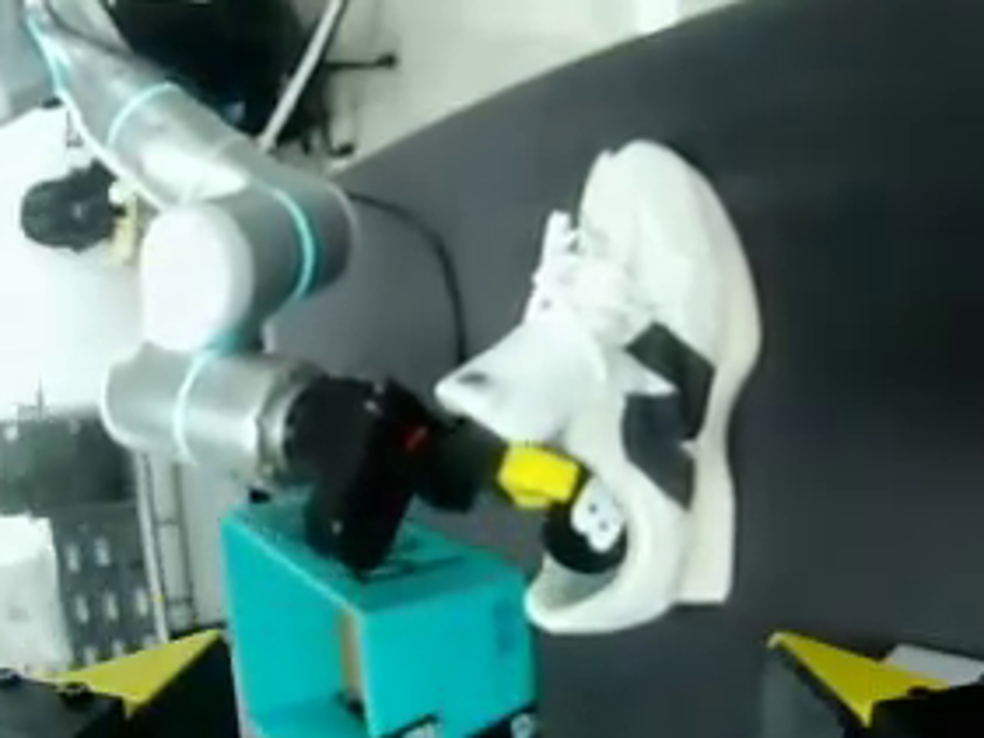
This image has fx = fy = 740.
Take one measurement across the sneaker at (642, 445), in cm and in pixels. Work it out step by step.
Physical span ≈ 25.0 cm
Opposite edges: (548, 224), (709, 601)
Span in the image = sqrt((709 - 548)^2 + (601 - 224)^2) = 410 px
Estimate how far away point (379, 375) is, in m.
0.790
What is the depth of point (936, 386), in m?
0.324
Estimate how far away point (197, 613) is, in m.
3.156
